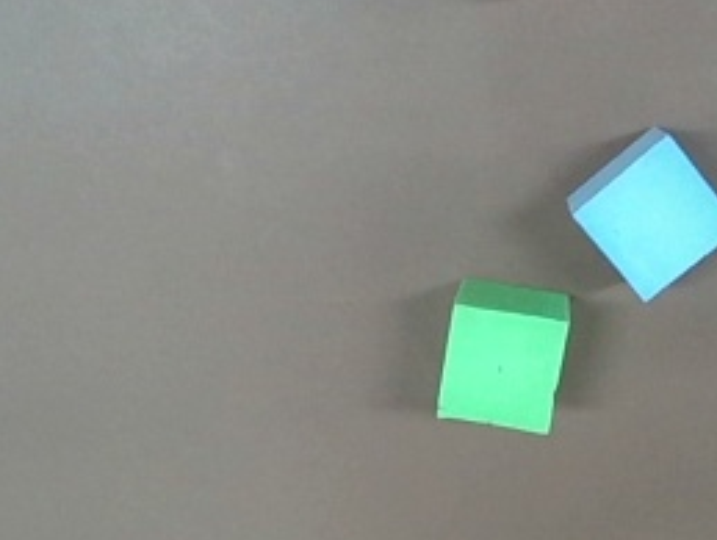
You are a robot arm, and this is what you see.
Input: What's the depth to the surface at <436, 95>?
Output: 58.2 cm
Input: What is the distance between the camera and the surface at <654, 486>?
Output: 60.8 cm
Input: The surface at <472, 350> — depth?
Output: 54.5 cm
Input: Work out which of the surface at <242, 436> and the surface at <638, 278> is closer to the camera.
Output: the surface at <638, 278>
Input: Camera-to-surface at <591, 173> range?
Output: 57.8 cm
